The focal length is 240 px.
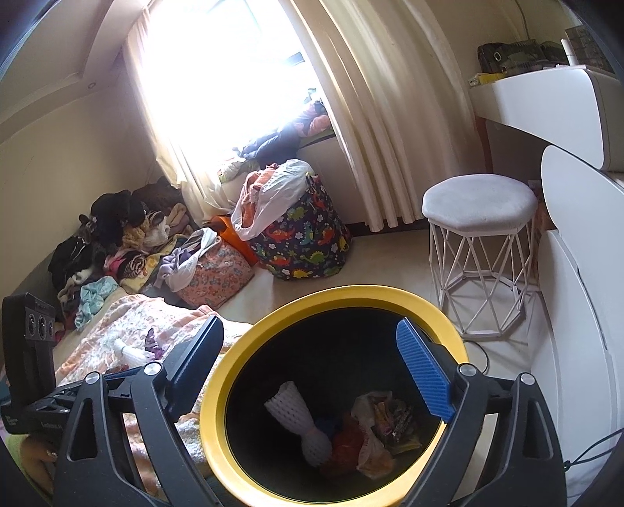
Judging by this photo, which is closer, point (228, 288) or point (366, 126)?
point (366, 126)

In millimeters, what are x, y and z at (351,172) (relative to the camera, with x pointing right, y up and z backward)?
(222, 457, -1233)

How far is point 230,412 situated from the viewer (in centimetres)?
22.1

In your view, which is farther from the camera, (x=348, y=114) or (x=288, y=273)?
(x=288, y=273)

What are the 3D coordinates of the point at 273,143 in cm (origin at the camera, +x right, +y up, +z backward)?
(-22.2, 67.6, -131.3)

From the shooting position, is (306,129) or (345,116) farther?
(306,129)

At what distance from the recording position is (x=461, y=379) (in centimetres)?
6.4

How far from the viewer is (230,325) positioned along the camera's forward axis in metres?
0.392

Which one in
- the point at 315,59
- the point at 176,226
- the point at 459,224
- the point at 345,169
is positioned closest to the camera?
the point at 459,224

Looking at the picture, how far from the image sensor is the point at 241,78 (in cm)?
183.7

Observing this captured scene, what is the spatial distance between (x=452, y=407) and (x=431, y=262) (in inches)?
30.00

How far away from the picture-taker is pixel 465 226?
0.459 meters

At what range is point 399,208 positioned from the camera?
1163 millimetres

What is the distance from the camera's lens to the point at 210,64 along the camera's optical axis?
1.834 meters

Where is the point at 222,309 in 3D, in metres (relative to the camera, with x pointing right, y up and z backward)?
(-0.561, -0.339, -1.441)

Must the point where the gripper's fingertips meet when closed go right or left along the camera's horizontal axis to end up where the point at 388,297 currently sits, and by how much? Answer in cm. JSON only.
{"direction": "right", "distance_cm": 8.8}

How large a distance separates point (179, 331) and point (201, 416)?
0.248m

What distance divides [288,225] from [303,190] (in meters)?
0.182

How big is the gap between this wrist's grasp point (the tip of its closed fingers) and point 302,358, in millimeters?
222

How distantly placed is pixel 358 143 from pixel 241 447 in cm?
115.0

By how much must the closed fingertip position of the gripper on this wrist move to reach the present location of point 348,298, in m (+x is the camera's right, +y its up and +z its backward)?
(0.046, -0.016, -0.165)

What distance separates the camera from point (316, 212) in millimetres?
1173

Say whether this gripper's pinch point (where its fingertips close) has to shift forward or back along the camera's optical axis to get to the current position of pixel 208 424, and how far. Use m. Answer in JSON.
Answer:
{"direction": "forward", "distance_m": 0.057}

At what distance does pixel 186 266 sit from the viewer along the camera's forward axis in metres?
1.309

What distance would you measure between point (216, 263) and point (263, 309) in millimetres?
466

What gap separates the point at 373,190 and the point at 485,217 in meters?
0.749

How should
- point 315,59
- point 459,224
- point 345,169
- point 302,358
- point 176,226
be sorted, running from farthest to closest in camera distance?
1. point 176,226
2. point 345,169
3. point 315,59
4. point 459,224
5. point 302,358
